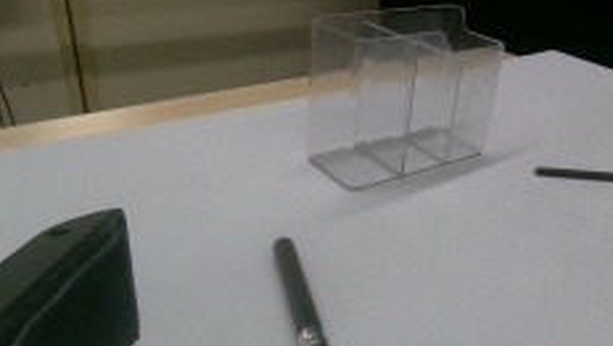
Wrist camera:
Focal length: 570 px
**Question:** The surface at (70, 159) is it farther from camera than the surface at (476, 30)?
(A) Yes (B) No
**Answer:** B

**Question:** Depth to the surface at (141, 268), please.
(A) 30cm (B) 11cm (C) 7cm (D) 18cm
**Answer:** A

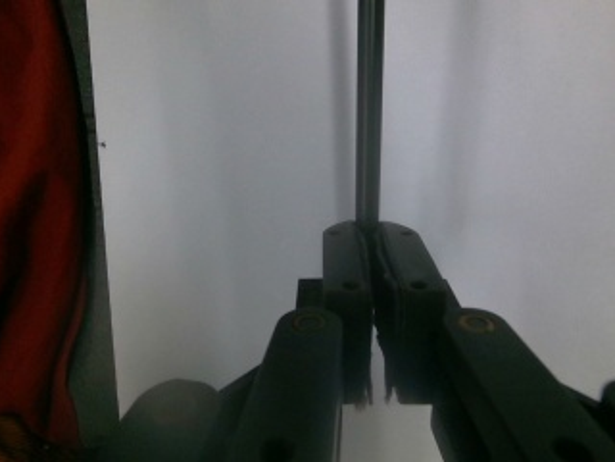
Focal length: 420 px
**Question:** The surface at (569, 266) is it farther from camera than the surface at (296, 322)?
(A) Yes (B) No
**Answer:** A

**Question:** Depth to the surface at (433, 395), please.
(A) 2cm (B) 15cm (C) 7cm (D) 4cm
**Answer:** C

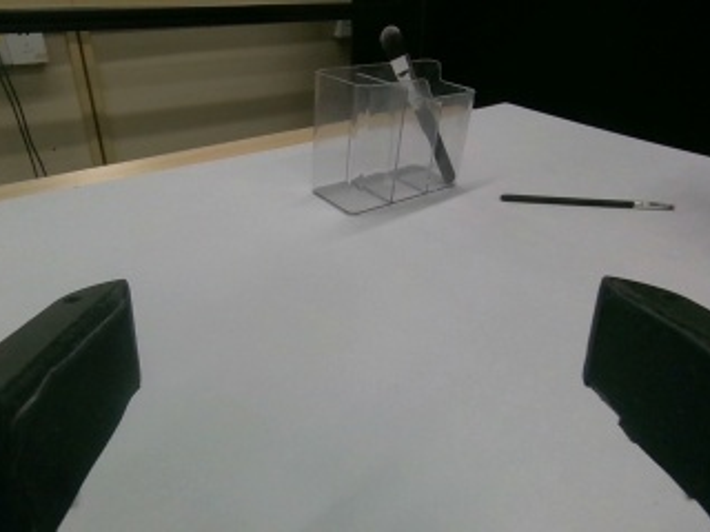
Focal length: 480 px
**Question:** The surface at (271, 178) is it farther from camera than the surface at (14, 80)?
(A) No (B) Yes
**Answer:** A

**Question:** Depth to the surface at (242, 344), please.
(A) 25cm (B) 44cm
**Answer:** A

